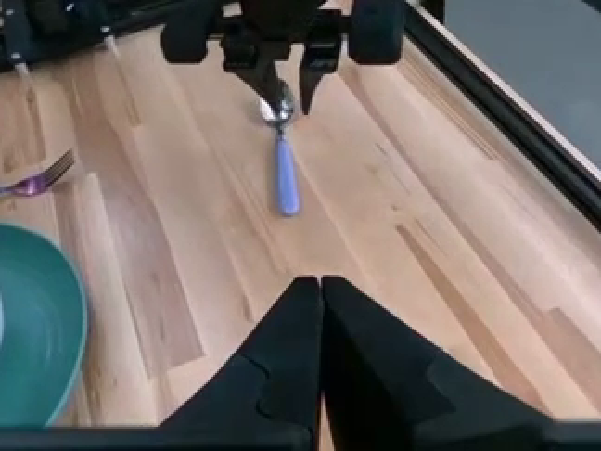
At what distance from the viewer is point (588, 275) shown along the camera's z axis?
18.24 inches

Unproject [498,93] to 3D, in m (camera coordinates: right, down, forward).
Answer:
(0.188, -0.126, 0.583)

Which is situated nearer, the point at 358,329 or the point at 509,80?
the point at 358,329

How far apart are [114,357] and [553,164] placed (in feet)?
1.280

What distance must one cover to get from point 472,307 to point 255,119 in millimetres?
282

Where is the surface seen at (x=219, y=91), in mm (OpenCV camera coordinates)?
(-87, -143, 638)

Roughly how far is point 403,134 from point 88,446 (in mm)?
556

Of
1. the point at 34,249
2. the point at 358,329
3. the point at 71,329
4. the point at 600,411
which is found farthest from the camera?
the point at 34,249

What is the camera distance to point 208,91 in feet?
2.098

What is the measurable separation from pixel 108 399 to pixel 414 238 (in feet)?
0.860

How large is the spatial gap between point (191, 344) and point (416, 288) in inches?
6.80

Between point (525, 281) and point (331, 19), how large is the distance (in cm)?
25.1

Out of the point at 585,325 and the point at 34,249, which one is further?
the point at 34,249

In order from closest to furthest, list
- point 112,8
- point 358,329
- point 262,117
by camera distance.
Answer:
1. point 358,329
2. point 262,117
3. point 112,8

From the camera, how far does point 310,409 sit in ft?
0.210

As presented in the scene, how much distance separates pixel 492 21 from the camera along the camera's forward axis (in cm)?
226.9

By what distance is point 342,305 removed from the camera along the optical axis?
0.093m

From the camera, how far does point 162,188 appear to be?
0.550 meters

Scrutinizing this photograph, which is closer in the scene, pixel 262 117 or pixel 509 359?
pixel 509 359

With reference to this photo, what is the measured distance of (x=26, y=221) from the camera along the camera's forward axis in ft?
1.763

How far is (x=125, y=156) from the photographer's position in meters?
0.584

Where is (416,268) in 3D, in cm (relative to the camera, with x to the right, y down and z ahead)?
(8.9, 3.2, 47.5)

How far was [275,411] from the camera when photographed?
0.062 meters
